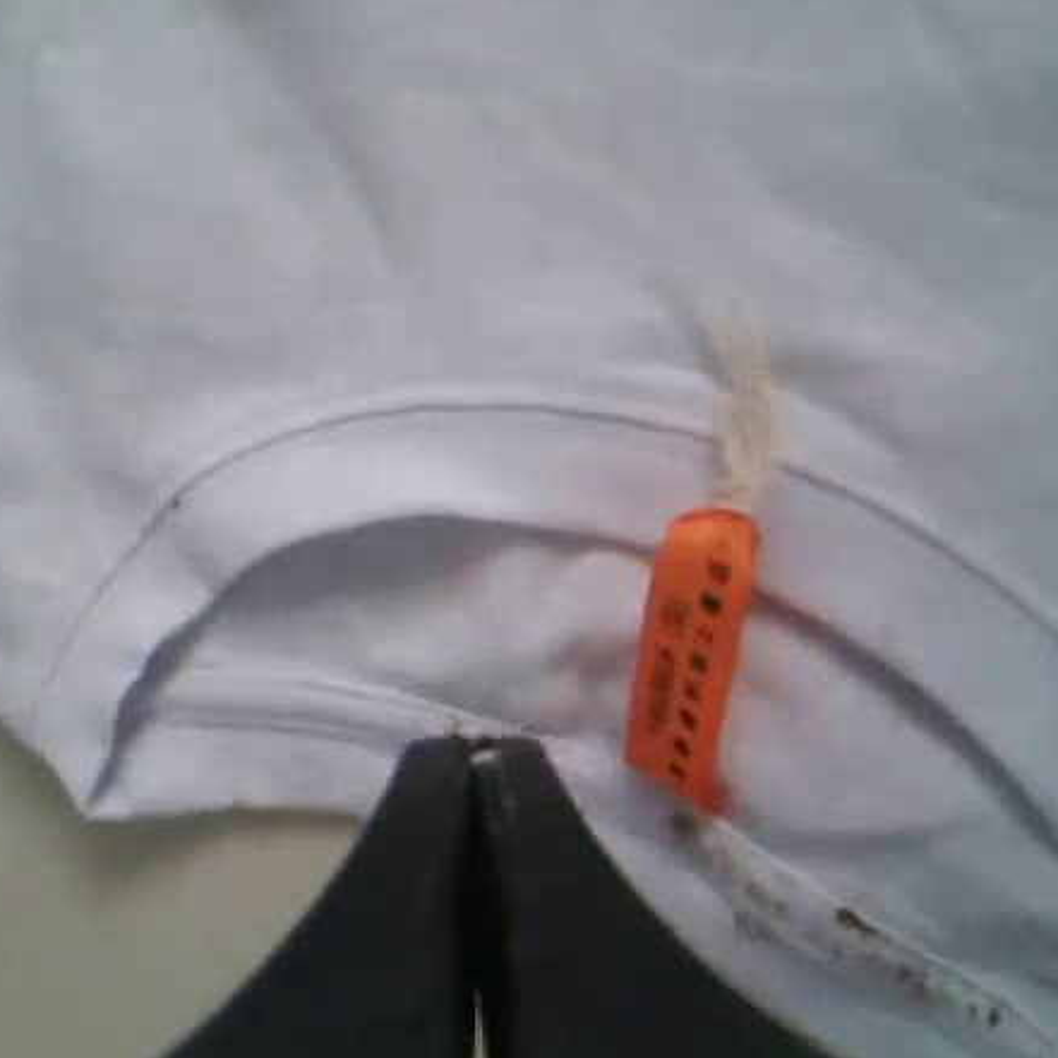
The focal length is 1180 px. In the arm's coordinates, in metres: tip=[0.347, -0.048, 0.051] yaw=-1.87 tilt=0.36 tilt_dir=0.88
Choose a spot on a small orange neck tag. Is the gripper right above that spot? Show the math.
Small orange neck tag: pixel (706, 564)
Spot straight below the gripper: (615, 624)
Error right in the picture ≈ 0.015 m
Error up in the picture ≈ 0.015 m
Picture right, in the arm's axes = (cos(yaw), sin(yaw)) = (cos(-1.87), sin(-1.87)) = (-0.295, -0.956)
Picture up, in the arm's axes = (-sin(yaw), cos(yaw)) = (0.956, -0.295)
Move = error right × picture right + error up × picture up = 0.015 × (-0.295, -0.956) + 0.015 × (0.956, -0.295) = (0.010, -0.019) m
Target = tip + move = (0.347, -0.048) + (0.010, -0.019) = (0.357, -0.067) m
Distance to move = √(0.010² + (-0.019)²) = 0.021 m
Lined up (within 0.02 m)? 0.021 ≥ 0.02, so no
